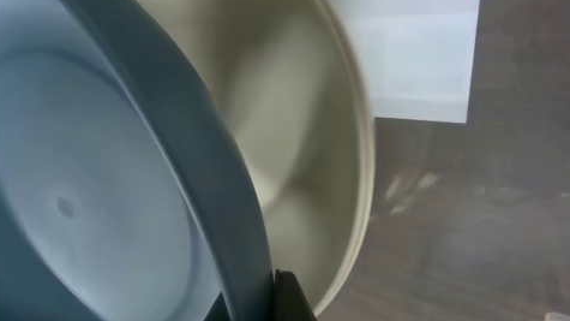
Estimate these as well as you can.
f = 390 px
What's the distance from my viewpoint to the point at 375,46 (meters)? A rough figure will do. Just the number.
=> 0.17
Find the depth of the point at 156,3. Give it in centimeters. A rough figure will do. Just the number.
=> 20
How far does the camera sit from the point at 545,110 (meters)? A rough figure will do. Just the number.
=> 0.15
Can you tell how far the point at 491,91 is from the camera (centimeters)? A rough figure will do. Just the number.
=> 16
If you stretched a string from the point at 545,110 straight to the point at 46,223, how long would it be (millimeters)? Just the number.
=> 194
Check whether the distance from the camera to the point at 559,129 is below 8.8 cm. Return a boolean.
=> false
